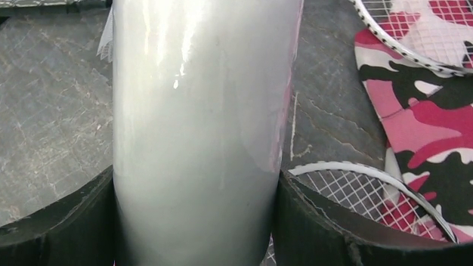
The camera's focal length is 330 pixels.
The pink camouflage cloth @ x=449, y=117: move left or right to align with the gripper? left
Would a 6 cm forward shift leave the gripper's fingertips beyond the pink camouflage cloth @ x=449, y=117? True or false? False.
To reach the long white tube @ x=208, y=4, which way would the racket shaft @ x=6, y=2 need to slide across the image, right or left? right
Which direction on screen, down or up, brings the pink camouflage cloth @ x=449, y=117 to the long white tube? up
